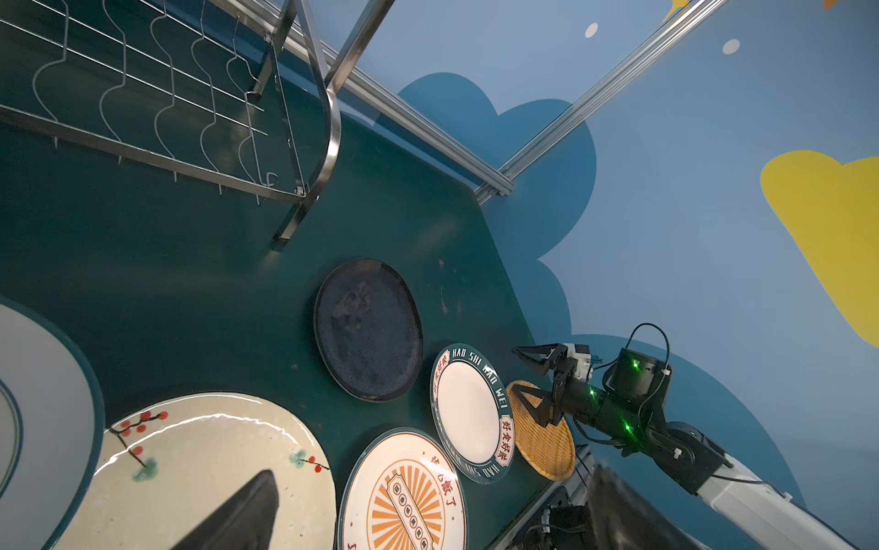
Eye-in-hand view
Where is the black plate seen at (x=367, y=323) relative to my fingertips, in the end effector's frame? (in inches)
In the end effector's own frame, reaching the black plate seen at (x=367, y=323) takes a move of 3.2 in to the left, 4.5 in down and 11.3 in forward.
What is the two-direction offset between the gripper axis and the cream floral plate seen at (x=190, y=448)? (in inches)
The in-plane displacement from the gripper axis to the cream floral plate seen at (x=190, y=448) amounts to 7.1 in to the left and 4.2 in down.
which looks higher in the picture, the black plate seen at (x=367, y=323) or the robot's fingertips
In the picture, the black plate seen at (x=367, y=323) appears higher than the robot's fingertips.
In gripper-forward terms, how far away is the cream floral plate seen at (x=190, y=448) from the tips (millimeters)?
Estimated 102 mm.
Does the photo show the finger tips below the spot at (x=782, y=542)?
Nope.
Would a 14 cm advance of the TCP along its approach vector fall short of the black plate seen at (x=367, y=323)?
Yep
